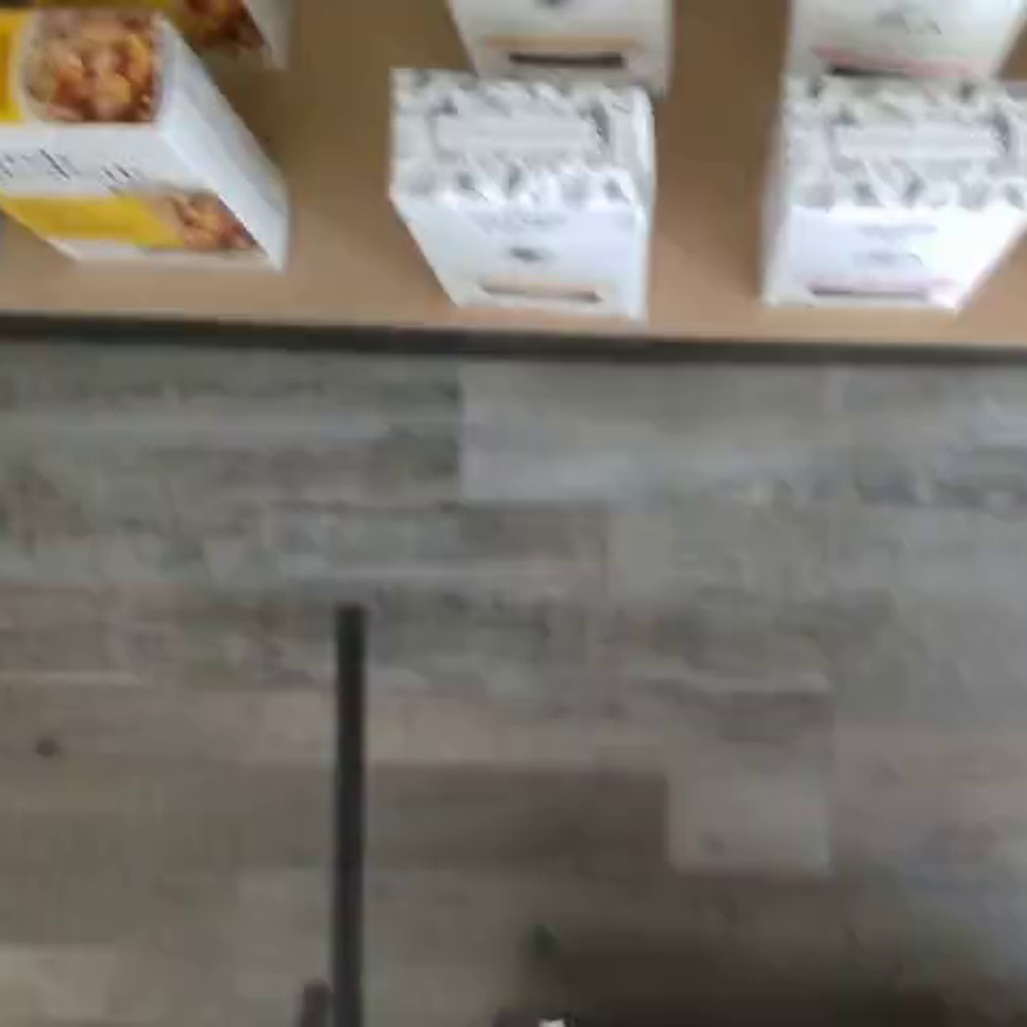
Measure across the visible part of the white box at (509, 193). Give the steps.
Real span ≈ 12.4 cm
Edges: (393, 185), (651, 203)
Span in pixels = √((651 − 393)² + (203 − 185)²) = 259 px
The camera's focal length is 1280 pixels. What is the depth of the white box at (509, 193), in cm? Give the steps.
Distance from the camera = focal length × real span ÷ span in pixels = 1280 × 12.4 ÷ 259 = 61.3 cm
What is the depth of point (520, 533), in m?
0.857
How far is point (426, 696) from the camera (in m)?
0.847
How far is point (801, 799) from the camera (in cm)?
83.4
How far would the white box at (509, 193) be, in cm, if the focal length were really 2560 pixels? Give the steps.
Distance from the camera = focal length × real span ÷ span in pixels = 2560 × 12.4 ÷ 259 = 122.6 cm
